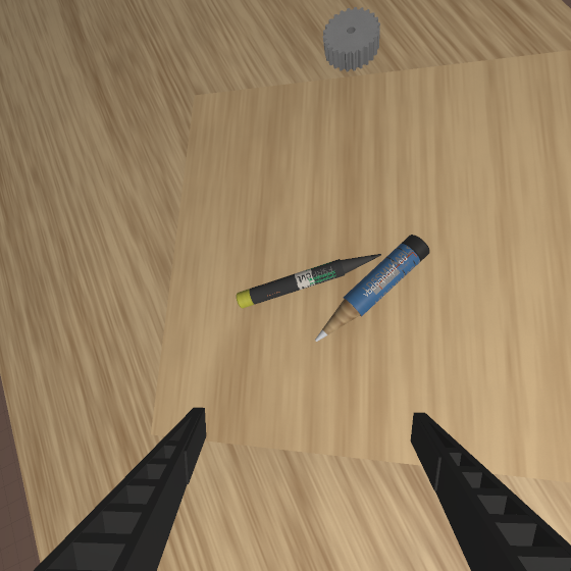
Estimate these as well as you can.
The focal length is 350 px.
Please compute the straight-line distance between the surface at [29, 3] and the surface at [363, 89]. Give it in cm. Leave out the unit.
41.8
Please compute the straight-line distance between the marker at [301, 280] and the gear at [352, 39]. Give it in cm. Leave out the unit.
20.2
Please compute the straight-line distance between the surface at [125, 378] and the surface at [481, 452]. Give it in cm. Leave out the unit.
25.7
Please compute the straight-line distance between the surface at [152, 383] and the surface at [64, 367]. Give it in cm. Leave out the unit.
8.3
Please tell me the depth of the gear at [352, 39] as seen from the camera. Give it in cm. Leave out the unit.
28.0
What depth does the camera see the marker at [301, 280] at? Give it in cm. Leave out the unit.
25.0
